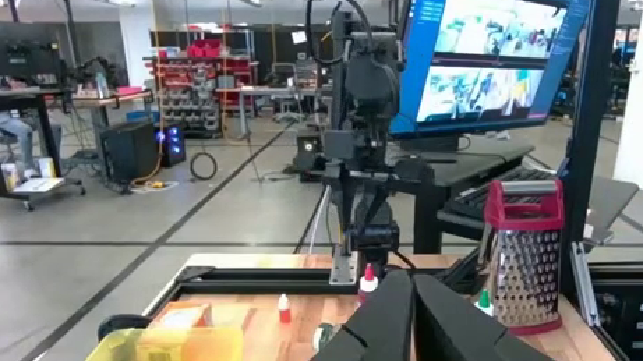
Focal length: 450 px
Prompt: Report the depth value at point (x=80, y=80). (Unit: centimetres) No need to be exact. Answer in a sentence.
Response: The camera sees point (x=80, y=80) at a depth of 379cm.

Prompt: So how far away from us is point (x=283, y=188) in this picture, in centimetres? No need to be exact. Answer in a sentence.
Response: Point (x=283, y=188) appears at a camera distance of 344cm.

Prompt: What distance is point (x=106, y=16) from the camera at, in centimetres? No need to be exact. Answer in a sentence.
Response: From where the picture was taken, point (x=106, y=16) is about 472cm away.

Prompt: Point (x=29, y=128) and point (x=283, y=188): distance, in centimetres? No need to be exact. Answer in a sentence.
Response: A straight line from point (x=29, y=128) to point (x=283, y=188) would be 200cm long.

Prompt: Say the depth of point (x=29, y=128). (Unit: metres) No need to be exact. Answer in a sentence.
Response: Seen from the camera, point (x=29, y=128) lies at a depth of 3.70m.

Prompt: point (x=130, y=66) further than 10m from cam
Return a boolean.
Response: False

